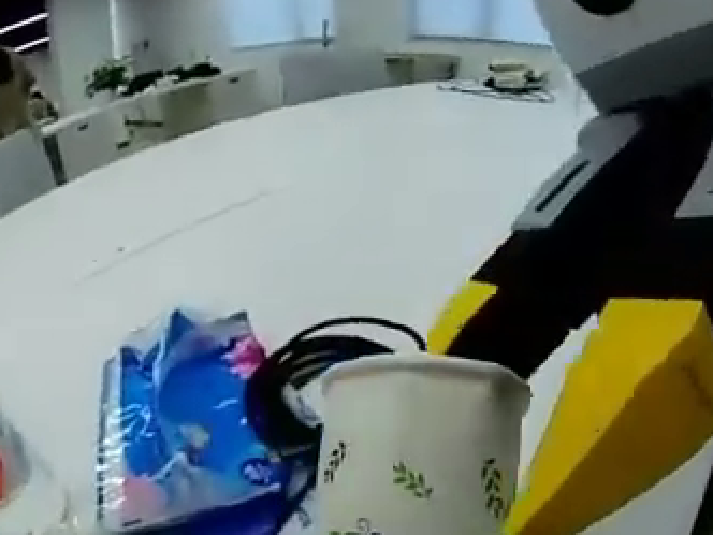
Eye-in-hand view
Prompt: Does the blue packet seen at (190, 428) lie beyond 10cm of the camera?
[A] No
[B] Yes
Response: B

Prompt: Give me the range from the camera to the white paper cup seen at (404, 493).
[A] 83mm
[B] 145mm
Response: A

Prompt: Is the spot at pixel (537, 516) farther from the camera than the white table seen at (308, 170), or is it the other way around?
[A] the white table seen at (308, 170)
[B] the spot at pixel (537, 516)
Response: A

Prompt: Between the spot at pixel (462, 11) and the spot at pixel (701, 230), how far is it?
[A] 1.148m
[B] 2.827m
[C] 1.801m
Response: B

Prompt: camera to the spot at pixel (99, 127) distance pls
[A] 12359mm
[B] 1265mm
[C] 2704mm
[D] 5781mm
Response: C

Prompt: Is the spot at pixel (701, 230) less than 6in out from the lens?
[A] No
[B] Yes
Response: B

